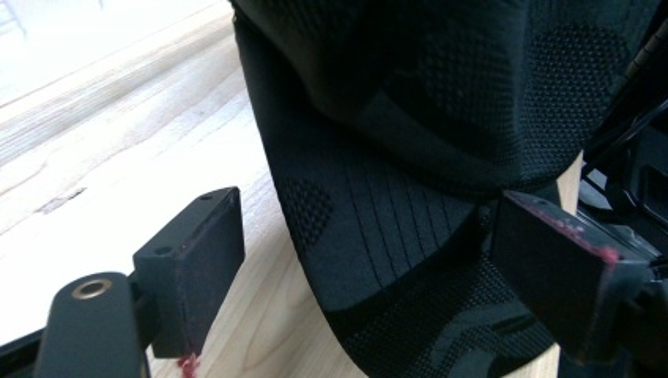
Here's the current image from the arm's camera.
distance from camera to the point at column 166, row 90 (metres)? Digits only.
0.198

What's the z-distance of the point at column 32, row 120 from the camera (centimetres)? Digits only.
16.5

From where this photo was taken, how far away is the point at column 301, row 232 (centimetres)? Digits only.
10.6

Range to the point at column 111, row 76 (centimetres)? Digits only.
19.1

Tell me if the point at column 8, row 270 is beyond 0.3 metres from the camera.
no

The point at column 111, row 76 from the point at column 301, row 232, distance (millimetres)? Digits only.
163

